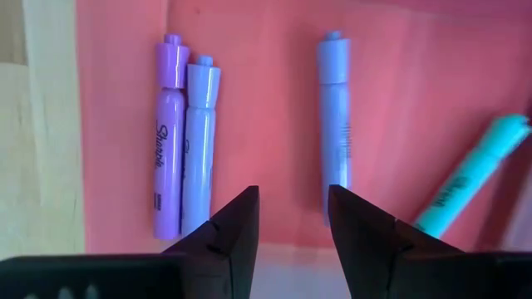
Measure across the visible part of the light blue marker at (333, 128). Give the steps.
Actual size ≈ 1.8 cm
Endpoints: (321, 128), (350, 128)
Size in pixels = 350 − 321 = 29 px
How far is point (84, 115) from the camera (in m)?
0.167
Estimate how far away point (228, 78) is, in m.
0.166
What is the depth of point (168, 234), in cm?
17.2
